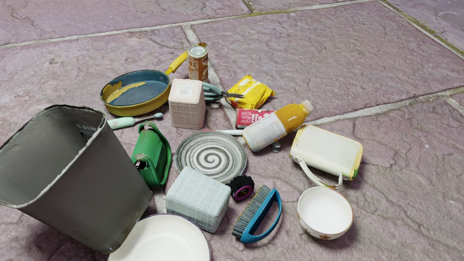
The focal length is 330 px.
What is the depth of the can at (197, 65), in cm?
96.9
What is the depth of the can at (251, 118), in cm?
90.8
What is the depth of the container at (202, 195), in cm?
70.1
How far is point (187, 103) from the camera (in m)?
0.844
